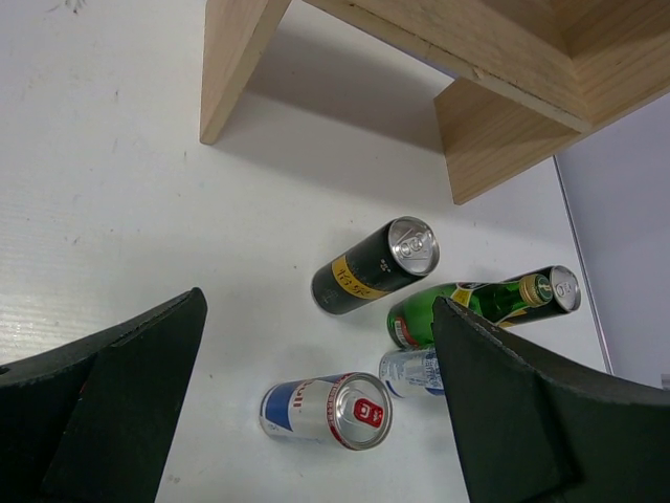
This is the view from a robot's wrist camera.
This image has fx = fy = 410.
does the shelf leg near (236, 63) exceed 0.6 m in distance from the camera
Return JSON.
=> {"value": false}
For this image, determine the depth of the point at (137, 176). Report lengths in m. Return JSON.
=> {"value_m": 0.387}
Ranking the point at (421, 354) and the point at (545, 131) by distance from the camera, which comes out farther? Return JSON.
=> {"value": "point at (545, 131)"}
